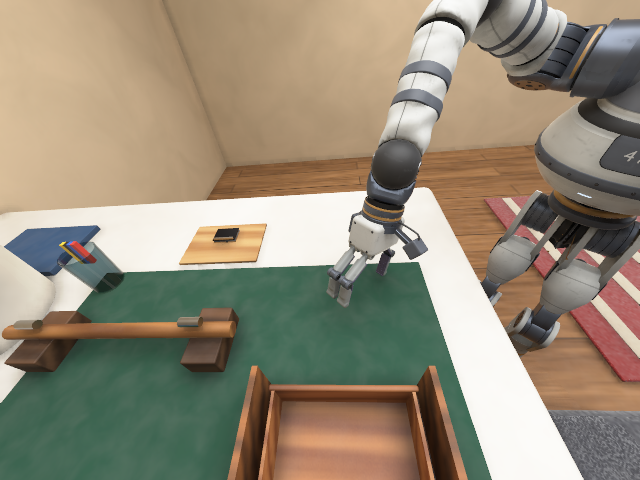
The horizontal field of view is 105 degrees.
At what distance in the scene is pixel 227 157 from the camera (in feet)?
8.522

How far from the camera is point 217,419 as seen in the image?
36.9 cm

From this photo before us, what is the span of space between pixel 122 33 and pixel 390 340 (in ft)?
6.940

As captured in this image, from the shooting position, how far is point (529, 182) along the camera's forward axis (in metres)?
1.981

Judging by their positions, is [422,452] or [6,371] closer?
[422,452]

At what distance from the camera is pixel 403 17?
70.49 inches

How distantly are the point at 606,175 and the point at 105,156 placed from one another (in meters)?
1.889

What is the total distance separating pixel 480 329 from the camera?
0.437 metres

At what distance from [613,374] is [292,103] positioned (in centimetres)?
260.1

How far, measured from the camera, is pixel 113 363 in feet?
1.461

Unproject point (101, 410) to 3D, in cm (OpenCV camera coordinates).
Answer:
(-35.0, 27.3, 39.2)

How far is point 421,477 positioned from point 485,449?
0.104 metres

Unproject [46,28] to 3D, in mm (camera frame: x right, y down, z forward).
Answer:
(-1164, -900, 1042)

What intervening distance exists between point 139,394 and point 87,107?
1.470 metres

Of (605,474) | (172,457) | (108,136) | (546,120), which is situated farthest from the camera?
(546,120)

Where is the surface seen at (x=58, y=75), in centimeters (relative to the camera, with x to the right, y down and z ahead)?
(-115.3, -72.5, 108.0)

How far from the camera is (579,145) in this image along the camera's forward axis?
0.495m

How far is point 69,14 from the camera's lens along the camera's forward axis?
3.728 feet

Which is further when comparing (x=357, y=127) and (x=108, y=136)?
(x=357, y=127)

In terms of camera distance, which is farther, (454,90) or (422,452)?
(454,90)

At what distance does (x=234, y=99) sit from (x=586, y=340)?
2838mm

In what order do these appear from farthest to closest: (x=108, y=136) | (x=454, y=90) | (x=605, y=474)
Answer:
1. (x=454, y=90)
2. (x=108, y=136)
3. (x=605, y=474)

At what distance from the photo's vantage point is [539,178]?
2.007 meters
